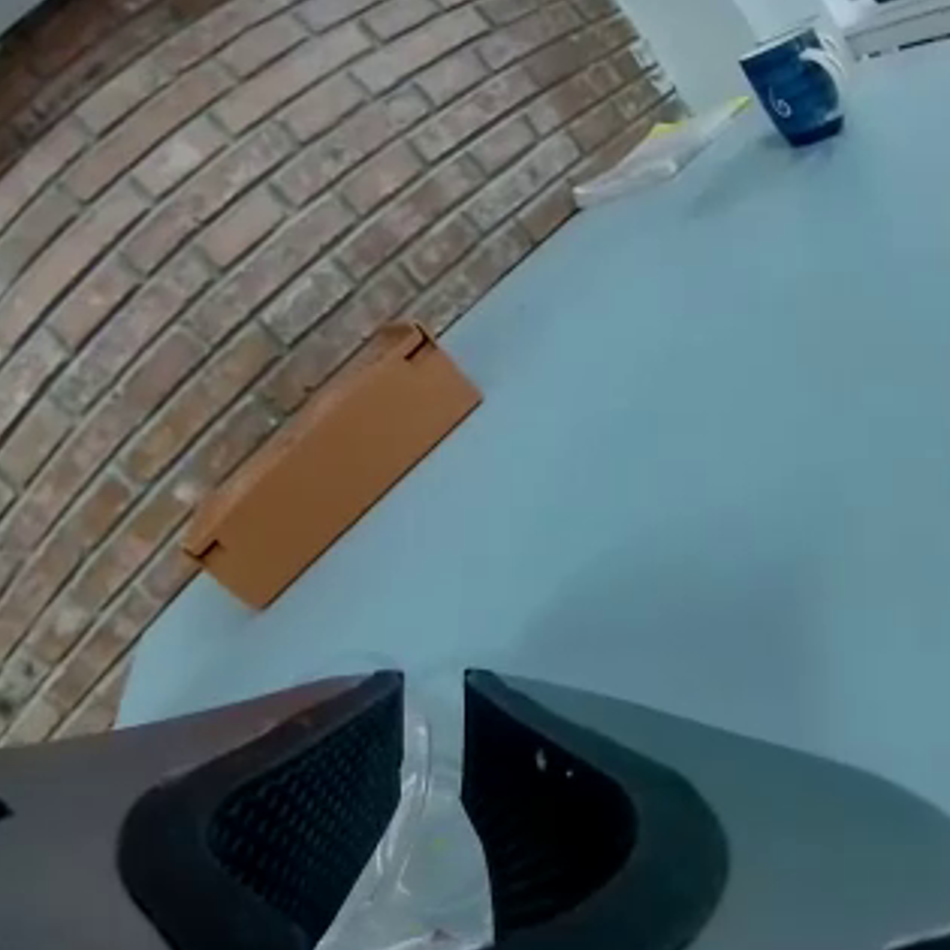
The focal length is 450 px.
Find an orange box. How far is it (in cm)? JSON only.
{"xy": [366, 429], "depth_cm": 32.1}
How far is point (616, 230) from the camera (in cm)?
44.3
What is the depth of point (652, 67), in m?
0.626
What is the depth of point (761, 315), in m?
0.203
